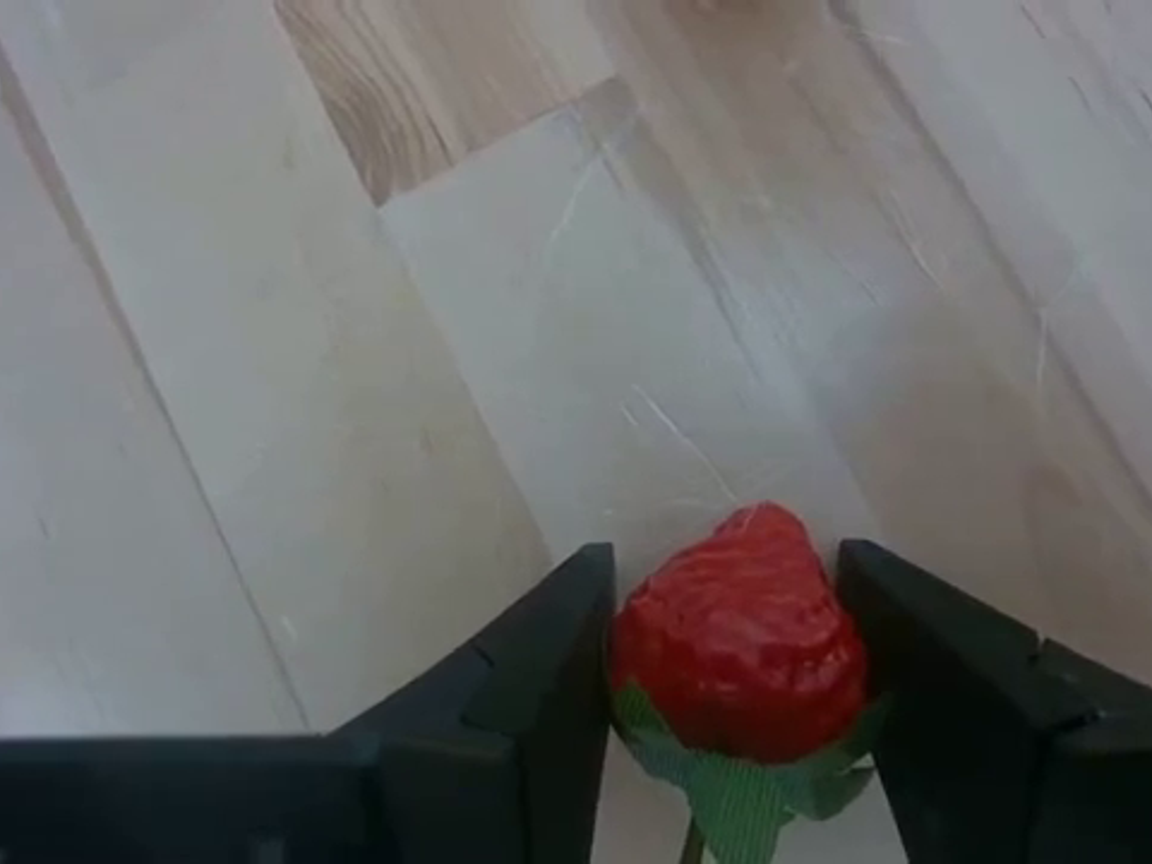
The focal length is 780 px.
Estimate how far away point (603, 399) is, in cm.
11.5
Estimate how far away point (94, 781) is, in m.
0.04
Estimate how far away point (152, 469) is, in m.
0.12
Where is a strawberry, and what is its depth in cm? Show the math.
Pixel: (738, 646)
Edges: (662, 562), (839, 810)
Span in the image = sqrt((839 - 662)**2 + (810 - 562)**2) = 305 px
True span ~ 3.4 cm
Distance from the camera = focal length * true span / span in the image = 780 * 3.4 / 305 = 8.7 cm
